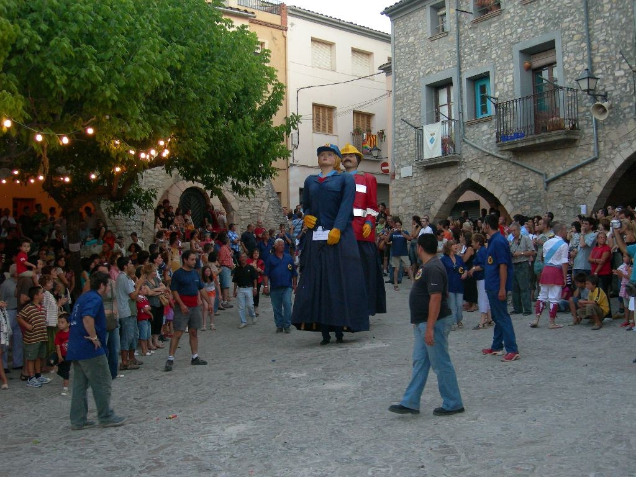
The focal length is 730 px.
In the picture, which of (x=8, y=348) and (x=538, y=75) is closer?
(x=8, y=348)

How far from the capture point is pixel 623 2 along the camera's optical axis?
1812 cm

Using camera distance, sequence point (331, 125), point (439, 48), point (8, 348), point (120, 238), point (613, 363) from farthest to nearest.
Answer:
point (331, 125) > point (439, 48) > point (120, 238) > point (8, 348) > point (613, 363)

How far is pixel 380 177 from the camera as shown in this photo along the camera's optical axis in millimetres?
32906

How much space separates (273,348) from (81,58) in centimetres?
507

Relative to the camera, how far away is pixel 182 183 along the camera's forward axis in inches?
1015

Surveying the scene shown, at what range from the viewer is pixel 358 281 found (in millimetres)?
10703

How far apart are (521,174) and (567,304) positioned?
27.5ft

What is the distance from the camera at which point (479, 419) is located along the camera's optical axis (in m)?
6.29

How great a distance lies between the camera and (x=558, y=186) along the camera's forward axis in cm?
1978

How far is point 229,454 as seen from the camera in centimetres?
582

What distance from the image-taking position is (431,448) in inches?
220

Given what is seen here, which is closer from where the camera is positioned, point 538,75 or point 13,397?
point 13,397

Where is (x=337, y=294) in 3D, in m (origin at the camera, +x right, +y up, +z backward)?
(0.28, -0.81, -10.61)

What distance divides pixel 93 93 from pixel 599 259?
27.8 ft

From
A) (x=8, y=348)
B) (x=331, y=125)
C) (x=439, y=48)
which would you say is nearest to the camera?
(x=8, y=348)

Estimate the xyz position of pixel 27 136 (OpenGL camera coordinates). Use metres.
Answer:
(-4.29, 1.50, -10.79)

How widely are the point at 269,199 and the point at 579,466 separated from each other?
2342 cm

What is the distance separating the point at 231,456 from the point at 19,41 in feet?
22.1

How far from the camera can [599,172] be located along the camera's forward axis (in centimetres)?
1870

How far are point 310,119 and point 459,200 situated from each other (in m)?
7.91

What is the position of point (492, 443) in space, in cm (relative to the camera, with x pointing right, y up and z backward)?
(133, -156, -557)

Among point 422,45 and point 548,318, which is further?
point 422,45
